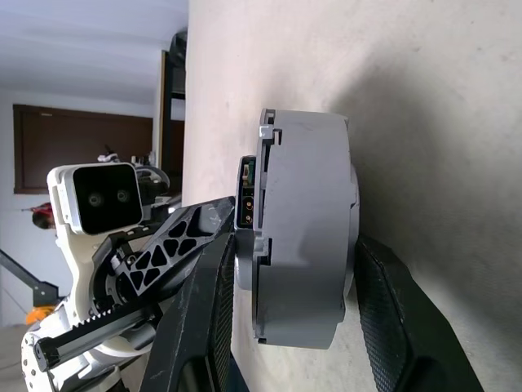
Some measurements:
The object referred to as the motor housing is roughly 7.5 cm long.
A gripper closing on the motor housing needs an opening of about 3.5 cm.
